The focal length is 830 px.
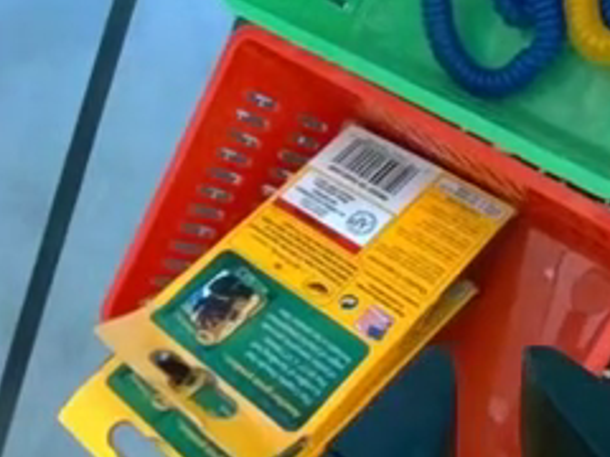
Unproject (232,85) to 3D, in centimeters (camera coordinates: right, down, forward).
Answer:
(-2.3, -4.7, 27.4)

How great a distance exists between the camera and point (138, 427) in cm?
24.5

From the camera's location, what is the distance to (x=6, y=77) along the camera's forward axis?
6.752 ft

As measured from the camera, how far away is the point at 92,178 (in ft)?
6.031

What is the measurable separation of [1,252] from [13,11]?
58.5 cm

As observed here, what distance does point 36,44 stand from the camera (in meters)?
2.008

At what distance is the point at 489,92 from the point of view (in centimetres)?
26.2

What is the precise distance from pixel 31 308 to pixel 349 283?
1.761m

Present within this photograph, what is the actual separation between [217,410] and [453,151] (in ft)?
0.320

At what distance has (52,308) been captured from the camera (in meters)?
1.856

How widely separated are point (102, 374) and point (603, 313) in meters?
0.153

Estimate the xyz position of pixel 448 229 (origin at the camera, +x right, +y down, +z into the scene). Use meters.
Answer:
(0.045, 0.000, 0.253)

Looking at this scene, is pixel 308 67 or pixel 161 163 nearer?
pixel 308 67

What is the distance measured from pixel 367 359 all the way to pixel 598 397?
0.149 meters

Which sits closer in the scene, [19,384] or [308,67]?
[308,67]

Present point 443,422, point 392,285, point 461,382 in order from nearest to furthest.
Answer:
point 443,422 < point 392,285 < point 461,382

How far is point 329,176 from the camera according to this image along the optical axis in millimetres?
276

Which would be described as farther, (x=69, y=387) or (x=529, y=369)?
(x=69, y=387)

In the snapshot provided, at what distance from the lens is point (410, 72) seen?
0.933 feet

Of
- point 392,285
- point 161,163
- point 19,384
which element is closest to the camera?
point 392,285

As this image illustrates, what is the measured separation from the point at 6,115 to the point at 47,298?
47.2 cm

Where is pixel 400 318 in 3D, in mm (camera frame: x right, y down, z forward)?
(28, 26, 237)

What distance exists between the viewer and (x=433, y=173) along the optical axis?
0.879ft
